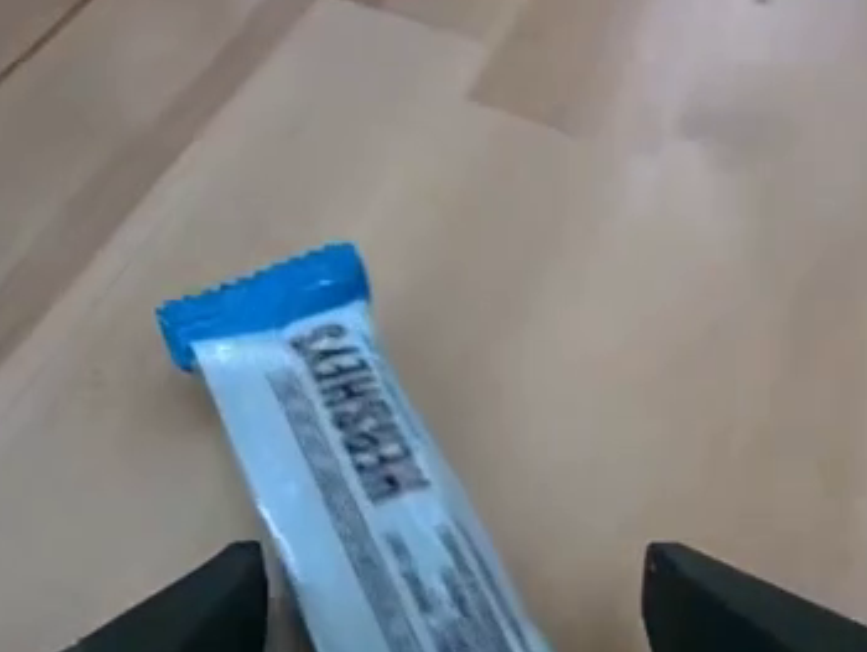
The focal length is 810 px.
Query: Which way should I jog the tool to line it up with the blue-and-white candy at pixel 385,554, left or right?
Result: left
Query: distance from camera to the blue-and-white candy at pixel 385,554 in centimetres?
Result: approximately 10.3 centimetres
